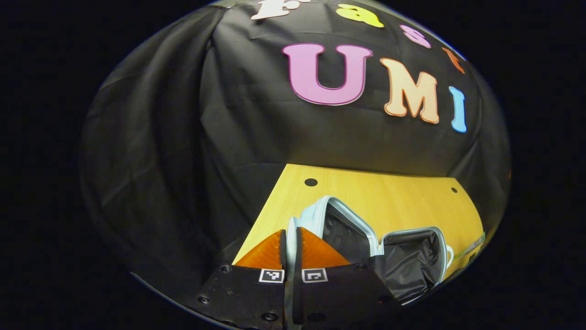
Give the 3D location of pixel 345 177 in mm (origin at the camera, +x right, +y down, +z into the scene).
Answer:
(236, 50, 619)

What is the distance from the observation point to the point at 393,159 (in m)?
0.576

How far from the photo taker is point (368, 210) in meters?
0.439

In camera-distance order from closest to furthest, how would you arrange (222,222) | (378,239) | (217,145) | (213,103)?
(378,239)
(213,103)
(217,145)
(222,222)

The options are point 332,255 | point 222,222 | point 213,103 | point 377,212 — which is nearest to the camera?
point 332,255

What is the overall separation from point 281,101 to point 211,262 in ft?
3.354

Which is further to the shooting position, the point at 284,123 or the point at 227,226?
the point at 227,226

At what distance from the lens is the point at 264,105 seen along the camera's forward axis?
1.809 ft

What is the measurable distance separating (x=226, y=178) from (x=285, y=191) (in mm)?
369

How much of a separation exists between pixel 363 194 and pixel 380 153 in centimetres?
23.5

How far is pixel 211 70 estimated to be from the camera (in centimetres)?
44.2

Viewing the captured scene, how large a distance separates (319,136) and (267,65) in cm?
40.5

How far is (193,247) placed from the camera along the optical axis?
0.485 metres

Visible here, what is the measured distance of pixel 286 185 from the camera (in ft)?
1.906

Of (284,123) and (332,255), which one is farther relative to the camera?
(284,123)

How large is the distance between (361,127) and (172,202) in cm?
82.7

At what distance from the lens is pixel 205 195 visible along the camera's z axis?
617 millimetres

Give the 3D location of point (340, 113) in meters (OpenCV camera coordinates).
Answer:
(0.187, -0.239, 0.512)

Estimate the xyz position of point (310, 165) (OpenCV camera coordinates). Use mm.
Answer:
(88, -14, 710)

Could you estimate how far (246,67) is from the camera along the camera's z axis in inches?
17.36

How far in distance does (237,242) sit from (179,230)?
482 millimetres

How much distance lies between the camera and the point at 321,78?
0.435 m

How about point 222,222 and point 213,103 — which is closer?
point 213,103
